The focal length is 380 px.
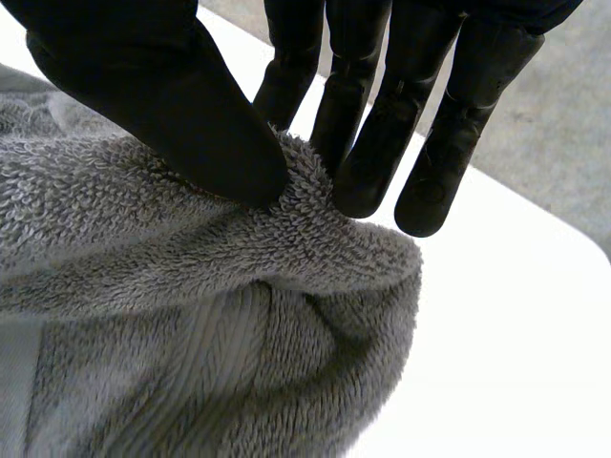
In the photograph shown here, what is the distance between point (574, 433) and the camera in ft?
0.907

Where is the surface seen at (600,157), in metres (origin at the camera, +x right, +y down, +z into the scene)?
(0.477, -0.109, 0.595)

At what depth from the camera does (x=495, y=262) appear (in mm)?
421

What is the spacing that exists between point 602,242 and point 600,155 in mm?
157

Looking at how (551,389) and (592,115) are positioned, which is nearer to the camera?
(551,389)

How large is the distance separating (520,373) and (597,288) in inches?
11.17

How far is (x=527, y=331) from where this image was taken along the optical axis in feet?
1.139

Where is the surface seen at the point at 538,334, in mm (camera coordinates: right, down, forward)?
(223, 102, 351)

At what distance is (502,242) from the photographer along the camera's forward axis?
471 mm

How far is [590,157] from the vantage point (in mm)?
601

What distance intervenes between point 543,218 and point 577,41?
267mm

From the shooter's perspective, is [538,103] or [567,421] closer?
[567,421]

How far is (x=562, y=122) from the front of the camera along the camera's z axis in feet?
1.959

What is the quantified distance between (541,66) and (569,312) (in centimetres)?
39.1

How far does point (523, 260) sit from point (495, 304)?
0.440 feet

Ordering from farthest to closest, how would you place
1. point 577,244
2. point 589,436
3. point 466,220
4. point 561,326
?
point 577,244 → point 466,220 → point 561,326 → point 589,436

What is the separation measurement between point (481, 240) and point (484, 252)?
24 mm

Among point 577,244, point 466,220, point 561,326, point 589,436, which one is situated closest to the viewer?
point 589,436

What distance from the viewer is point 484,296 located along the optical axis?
0.360 meters

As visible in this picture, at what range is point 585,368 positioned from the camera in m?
0.343

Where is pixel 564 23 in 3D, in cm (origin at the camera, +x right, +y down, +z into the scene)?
(38.4, -29.7, 54.6)

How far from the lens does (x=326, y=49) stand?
707 millimetres

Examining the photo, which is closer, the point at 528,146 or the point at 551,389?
the point at 551,389
